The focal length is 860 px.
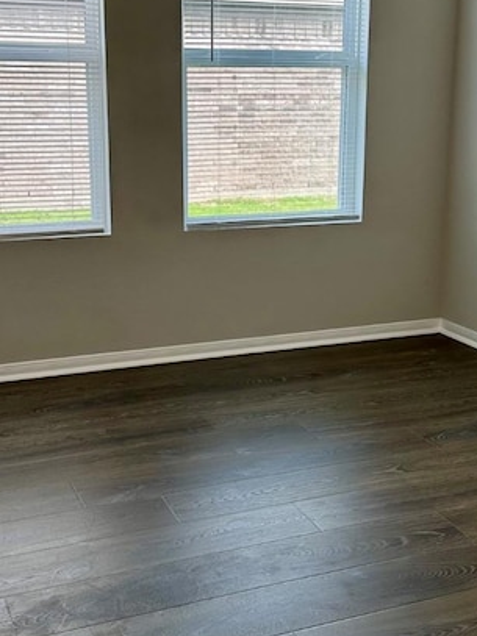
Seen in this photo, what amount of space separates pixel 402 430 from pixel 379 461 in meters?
0.31

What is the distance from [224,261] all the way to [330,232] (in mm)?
567

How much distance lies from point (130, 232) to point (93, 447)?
1.09m

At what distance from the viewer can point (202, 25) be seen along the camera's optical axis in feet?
12.0

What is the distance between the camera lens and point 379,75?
13.3ft

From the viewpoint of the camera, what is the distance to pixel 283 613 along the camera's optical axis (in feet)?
6.96

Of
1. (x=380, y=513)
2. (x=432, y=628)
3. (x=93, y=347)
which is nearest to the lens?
(x=432, y=628)

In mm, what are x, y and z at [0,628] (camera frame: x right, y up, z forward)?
(-556, -726, 2057)

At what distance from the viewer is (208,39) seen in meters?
3.70

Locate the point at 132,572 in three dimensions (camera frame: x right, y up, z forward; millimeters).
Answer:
(-278, -666, 2291)

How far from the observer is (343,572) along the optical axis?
2294 millimetres

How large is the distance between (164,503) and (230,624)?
636 millimetres

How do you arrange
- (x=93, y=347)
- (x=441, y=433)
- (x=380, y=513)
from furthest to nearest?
(x=93, y=347) → (x=441, y=433) → (x=380, y=513)

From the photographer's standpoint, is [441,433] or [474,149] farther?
[474,149]

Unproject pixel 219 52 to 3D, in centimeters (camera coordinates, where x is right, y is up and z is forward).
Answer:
(-8, 118, 373)

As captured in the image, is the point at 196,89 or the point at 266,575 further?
the point at 196,89

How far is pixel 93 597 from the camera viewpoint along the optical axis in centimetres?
218

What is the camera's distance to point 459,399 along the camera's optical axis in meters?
3.56

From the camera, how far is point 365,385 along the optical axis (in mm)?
3713

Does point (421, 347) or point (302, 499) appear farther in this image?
point (421, 347)

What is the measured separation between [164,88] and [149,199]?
49cm

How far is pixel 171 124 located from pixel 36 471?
163 cm

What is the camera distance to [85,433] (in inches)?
125
